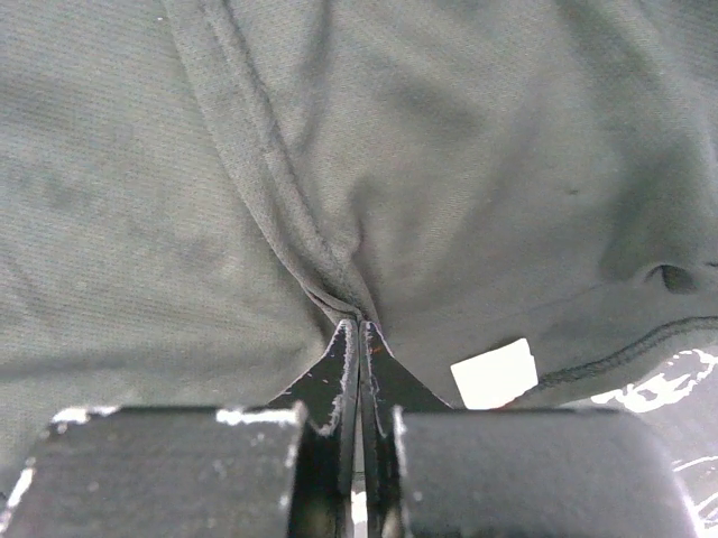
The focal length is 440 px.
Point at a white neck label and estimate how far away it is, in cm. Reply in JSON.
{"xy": [494, 373], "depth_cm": 17.4}
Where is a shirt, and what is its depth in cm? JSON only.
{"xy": [136, 224], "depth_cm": 14.1}
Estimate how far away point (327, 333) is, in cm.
16.2
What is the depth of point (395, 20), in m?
0.12
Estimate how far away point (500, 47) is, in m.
0.13
